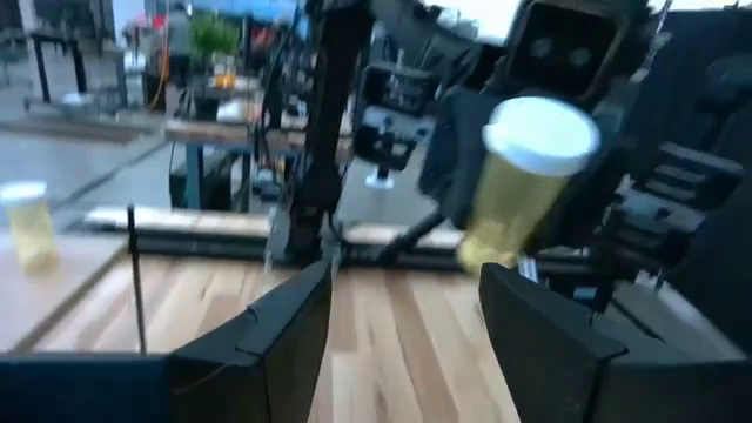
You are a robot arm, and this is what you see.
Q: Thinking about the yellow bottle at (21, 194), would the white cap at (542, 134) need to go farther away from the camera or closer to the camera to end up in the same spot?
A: farther
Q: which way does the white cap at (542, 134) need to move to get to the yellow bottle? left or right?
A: left
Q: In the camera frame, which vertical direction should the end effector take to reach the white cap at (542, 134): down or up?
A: up
